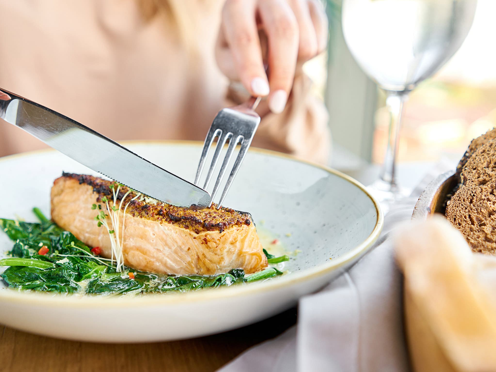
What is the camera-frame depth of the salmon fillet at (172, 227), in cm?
44.5
